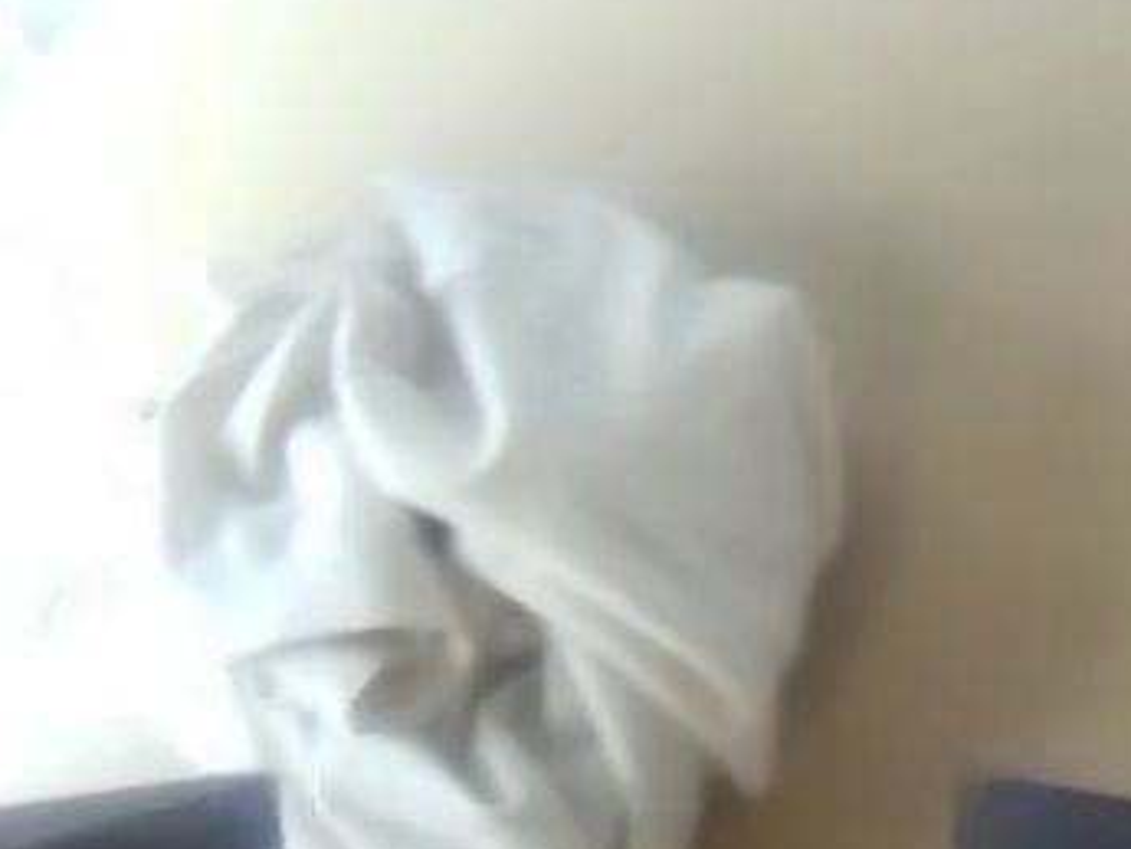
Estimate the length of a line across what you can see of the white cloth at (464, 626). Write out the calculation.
True size ≈ 14.4 cm
Endpoints: (237, 691), (839, 519)
Size in the image = sqrt((839 - 237)^2 + (691 - 519)^2) = 626 px
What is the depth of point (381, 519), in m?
0.239
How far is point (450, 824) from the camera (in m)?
0.235
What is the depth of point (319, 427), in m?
0.255
